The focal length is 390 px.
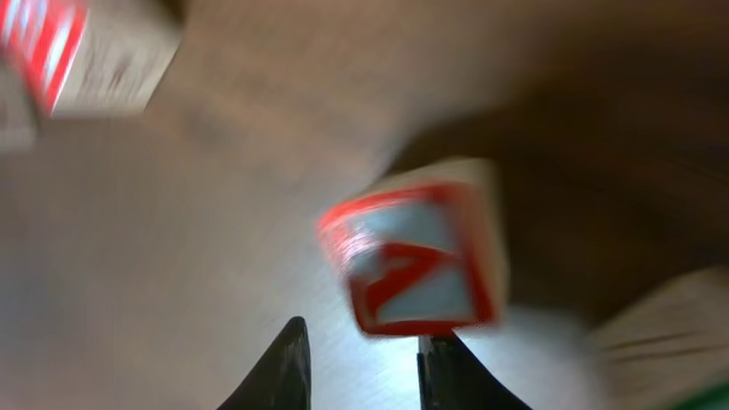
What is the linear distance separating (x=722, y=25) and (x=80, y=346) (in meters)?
0.249

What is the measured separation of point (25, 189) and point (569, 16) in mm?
215

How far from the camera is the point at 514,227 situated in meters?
0.094

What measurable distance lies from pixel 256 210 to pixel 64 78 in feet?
0.202

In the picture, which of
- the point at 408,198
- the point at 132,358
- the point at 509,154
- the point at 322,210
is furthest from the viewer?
the point at 132,358

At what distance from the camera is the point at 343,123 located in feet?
0.345

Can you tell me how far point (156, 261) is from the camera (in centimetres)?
14.6

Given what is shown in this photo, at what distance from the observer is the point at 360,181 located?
0.351 ft

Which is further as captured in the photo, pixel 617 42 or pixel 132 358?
pixel 132 358

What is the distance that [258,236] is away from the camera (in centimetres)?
12.5

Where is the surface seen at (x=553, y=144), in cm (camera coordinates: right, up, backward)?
(4.2, 1.3, -8.7)

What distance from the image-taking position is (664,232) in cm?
8.3

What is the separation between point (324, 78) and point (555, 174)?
6.2cm

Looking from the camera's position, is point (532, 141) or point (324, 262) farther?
point (324, 262)

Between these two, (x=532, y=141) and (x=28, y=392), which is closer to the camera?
(x=532, y=141)

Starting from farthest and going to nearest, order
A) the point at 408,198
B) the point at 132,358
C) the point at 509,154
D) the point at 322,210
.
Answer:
the point at 132,358 → the point at 322,210 → the point at 509,154 → the point at 408,198

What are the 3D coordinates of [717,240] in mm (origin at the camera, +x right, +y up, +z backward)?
(71, -7, -80)

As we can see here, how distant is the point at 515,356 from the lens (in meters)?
0.102

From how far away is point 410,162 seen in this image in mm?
100

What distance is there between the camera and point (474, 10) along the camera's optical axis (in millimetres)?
87

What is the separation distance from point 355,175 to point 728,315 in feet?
0.285

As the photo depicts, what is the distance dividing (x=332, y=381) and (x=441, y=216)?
3.27 inches

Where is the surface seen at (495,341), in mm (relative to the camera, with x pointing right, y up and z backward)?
(34, -36, -103)
